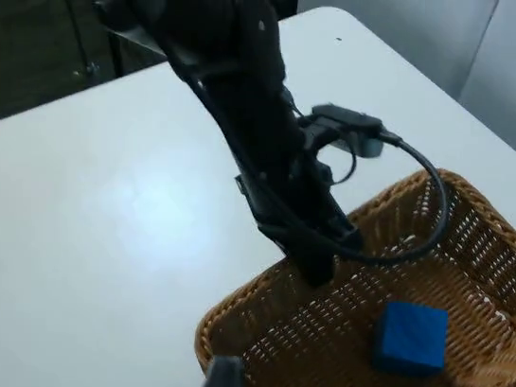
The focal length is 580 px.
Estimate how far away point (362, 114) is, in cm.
43.8
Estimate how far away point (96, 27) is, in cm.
196.1
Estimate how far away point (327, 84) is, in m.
0.79
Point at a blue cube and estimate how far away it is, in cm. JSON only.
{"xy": [409, 330], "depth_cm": 50.7}
